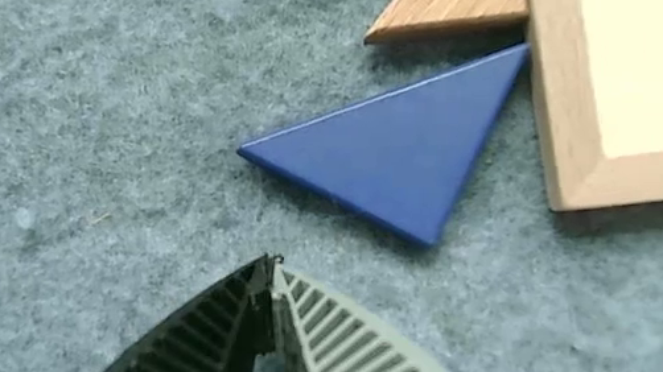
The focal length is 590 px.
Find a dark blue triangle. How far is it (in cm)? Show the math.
Position in the image: (391, 153)
Opposite edges: (381, 96), (435, 243)
Size in the image = sqrt((435 - 381)**2 + (243 - 96)**2) = 157 px
True size ~ 3.3 cm
Distance = focal length * true size / size in the image = 590 * 3.3 / 157 = 12.4 cm
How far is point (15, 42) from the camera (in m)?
0.14
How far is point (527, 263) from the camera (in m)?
0.13
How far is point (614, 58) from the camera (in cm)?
12.5
